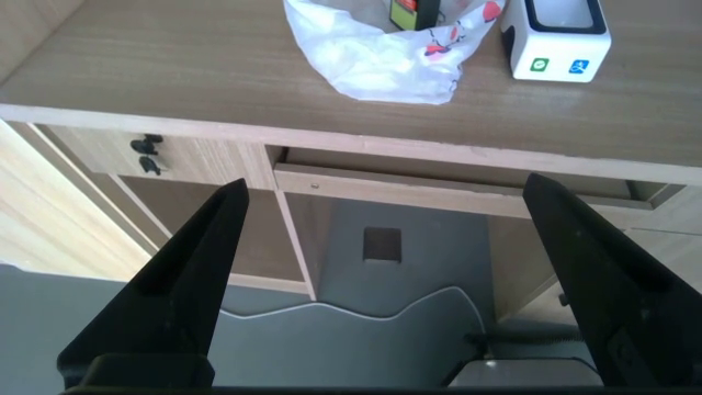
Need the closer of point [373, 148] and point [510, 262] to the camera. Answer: point [373, 148]
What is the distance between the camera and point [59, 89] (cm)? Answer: 43.1
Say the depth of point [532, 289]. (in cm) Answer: 78.1
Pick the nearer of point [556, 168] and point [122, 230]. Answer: point [556, 168]
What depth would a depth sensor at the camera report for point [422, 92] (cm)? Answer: 39.9
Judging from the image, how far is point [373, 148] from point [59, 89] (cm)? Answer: 38.6
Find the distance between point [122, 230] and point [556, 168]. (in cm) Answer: 74.4
